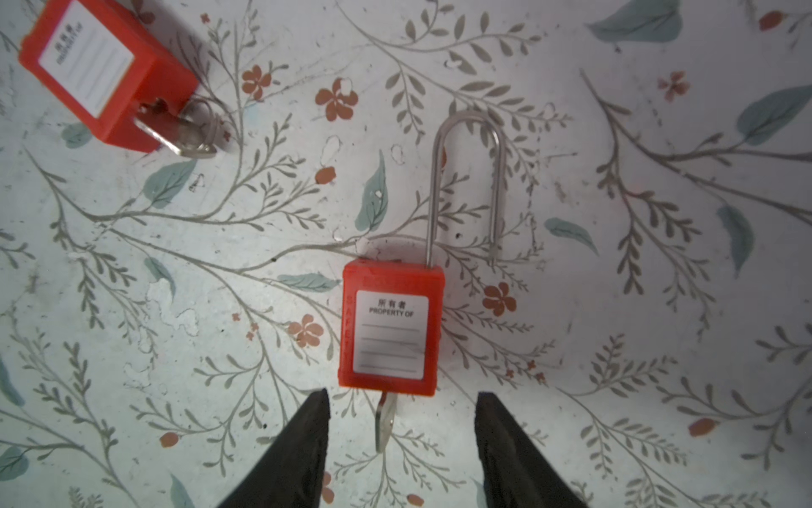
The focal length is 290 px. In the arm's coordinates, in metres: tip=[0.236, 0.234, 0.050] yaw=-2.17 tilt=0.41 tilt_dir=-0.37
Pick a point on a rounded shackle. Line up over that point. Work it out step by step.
Rounded shackle: at (461, 117)
Going straight down, the gripper lands at: (404, 382)
Offset right in the picture ≈ 0.022 m
Offset up in the picture ≈ 0.096 m
Picture right, in the arm's axes = (cos(yaw), sin(yaw)) = (cos(-2.17), sin(-2.17)) = (-0.564, -0.826)
Picture up, in the arm's axes = (-sin(yaw), cos(yaw)) = (0.826, -0.564)
Move = offset right * picture right + offset up * picture up = 0.022 * (-0.564, -0.826) + 0.096 * (0.826, -0.564) = (0.067, -0.072) m
Target = tip + move = (0.236, 0.234) + (0.067, -0.072) = (0.303, 0.162) m
Distance to move = sqrt(0.067^2 + (-0.072)^2) = 0.098 m
Lined up before the move (within 0.02 m)? 0.098 >= 0.02, so no
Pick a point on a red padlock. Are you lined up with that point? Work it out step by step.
Red padlock: at (91, 53)
Going straight down, the gripper lands at: (404, 382)
Offset right in the picture ≈ -0.114 m
Offset up in the picture ≈ 0.115 m
Picture right, in the arm's axes = (cos(yaw), sin(yaw)) = (cos(-2.17), sin(-2.17)) = (-0.564, -0.826)
Picture up, in the arm's axes = (-sin(yaw), cos(yaw)) = (0.826, -0.564)
Move = offset right * picture right + offset up * picture up = -0.114 * (-0.564, -0.826) + 0.115 * (0.826, -0.564) = (0.159, 0.029) m
Target = tip + move = (0.236, 0.234) + (0.159, 0.029) = (0.395, 0.263) m
Distance to move = sqrt(0.159^2 + 0.029^2) = 0.162 m
Lined up (within 0.02 m)? 0.162 >= 0.02, so no
